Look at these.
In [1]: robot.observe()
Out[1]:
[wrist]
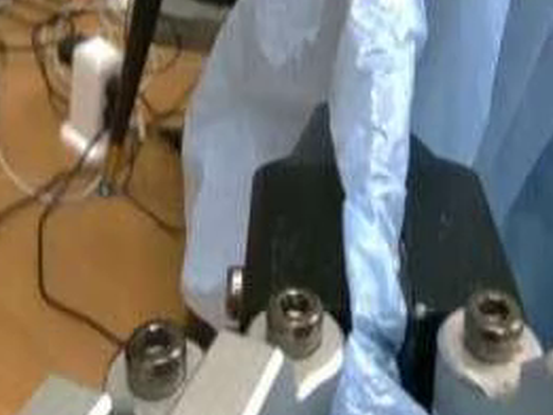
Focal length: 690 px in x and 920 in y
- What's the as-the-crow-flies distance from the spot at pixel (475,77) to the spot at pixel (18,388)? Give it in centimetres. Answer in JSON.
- {"value_cm": 101.2}
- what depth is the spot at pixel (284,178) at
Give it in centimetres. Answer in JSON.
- {"value_cm": 11.2}
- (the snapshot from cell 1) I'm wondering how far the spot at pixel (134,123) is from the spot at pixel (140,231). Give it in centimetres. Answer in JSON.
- {"value_cm": 24.6}
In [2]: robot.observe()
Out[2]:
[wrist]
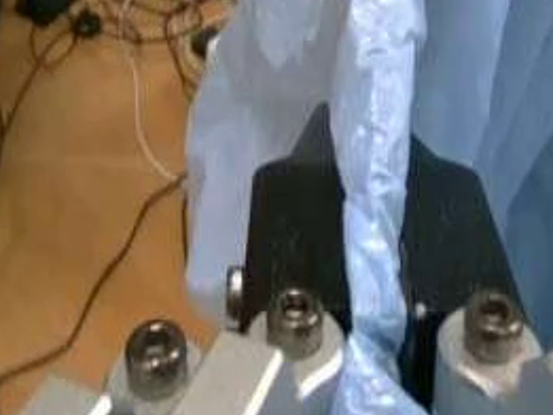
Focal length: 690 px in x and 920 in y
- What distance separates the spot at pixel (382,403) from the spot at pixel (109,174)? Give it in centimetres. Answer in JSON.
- {"value_cm": 132.4}
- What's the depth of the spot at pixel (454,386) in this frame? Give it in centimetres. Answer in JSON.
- {"value_cm": 8.8}
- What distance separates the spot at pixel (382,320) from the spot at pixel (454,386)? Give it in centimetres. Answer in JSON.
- {"value_cm": 1.1}
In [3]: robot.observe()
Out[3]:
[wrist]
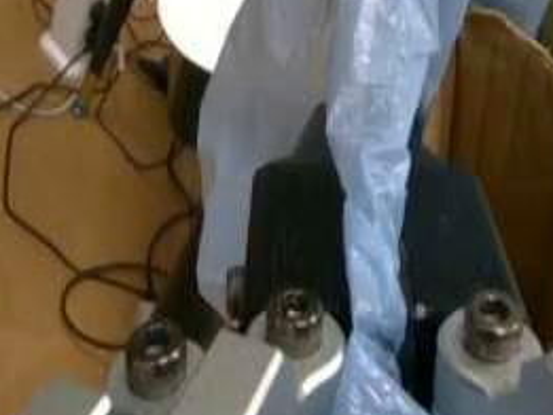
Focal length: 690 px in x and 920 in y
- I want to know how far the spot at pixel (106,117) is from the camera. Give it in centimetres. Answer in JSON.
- {"value_cm": 136.1}
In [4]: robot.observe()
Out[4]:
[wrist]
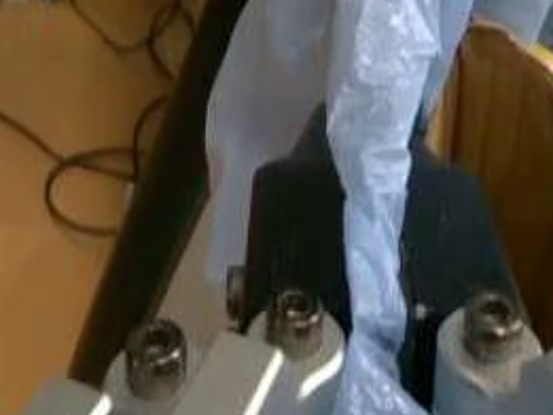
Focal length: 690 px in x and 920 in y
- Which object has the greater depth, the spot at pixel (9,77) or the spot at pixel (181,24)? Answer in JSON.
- {"value": "spot at pixel (181,24)"}
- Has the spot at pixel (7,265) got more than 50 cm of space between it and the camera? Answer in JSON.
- {"value": true}
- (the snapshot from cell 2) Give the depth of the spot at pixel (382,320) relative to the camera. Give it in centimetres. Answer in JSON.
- {"value_cm": 9.3}
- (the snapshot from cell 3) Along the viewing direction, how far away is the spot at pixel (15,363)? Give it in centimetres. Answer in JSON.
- {"value_cm": 104.1}
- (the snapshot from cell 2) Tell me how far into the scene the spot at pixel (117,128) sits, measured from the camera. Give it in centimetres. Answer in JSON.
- {"value_cm": 144.2}
